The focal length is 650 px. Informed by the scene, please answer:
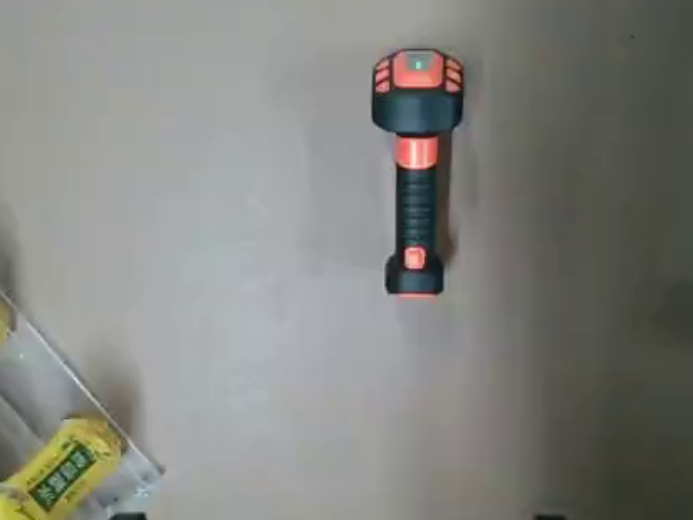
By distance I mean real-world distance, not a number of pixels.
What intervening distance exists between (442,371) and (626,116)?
27.4 centimetres

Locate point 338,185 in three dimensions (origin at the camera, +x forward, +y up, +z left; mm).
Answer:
(574, 64, 7)

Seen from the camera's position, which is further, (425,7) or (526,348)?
(526,348)

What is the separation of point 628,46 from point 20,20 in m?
0.504

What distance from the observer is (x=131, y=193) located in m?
0.586

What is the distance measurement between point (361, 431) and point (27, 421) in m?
0.322

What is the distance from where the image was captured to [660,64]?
541 millimetres

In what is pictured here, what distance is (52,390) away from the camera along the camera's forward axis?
2.040 feet

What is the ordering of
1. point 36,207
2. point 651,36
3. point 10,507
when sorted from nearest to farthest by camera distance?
point 10,507 → point 651,36 → point 36,207

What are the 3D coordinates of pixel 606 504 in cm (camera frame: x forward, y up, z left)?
(60.9, -24.0, -25.5)

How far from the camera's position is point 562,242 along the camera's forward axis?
0.570 meters

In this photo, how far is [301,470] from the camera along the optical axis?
2.043ft

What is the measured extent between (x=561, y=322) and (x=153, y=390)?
386 mm

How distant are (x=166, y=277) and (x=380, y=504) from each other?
0.298 m

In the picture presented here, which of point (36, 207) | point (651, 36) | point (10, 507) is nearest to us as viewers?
point (10, 507)

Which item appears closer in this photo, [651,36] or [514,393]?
[651,36]

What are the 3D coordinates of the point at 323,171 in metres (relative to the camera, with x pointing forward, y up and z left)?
(0.573, 0.075, 0.020)

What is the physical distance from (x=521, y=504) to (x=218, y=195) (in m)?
0.410

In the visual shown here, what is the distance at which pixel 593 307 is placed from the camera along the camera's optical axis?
0.578 metres

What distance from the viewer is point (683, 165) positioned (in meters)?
0.553

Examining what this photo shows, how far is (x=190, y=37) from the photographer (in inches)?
22.09

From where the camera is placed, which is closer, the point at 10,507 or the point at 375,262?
the point at 10,507

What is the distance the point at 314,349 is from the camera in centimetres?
60.1
